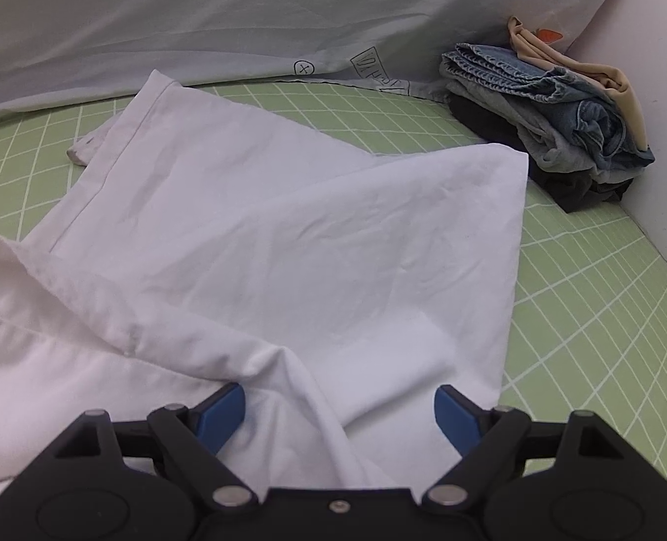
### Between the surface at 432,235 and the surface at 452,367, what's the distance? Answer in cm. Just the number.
7.2

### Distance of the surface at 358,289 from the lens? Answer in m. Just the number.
0.184

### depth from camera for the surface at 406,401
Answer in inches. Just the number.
6.9

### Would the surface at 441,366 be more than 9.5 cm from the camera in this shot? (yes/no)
yes

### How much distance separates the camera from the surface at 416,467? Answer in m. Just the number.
0.153

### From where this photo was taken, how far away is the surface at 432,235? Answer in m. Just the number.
0.197

